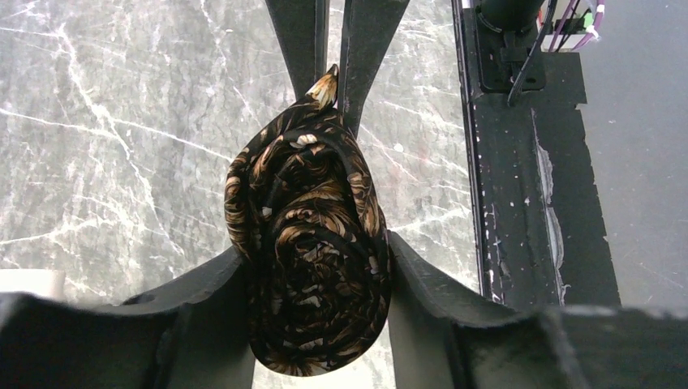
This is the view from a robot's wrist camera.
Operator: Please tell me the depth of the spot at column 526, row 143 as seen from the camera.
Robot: about 0.373 metres
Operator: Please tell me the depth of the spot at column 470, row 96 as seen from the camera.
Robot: about 0.394 metres
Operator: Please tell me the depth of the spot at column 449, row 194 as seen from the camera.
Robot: about 0.366 metres
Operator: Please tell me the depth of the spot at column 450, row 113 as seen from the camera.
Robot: about 0.391 metres
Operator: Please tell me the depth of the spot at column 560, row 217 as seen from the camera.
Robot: about 0.349 metres
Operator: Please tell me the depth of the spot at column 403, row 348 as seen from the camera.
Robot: about 0.091 metres
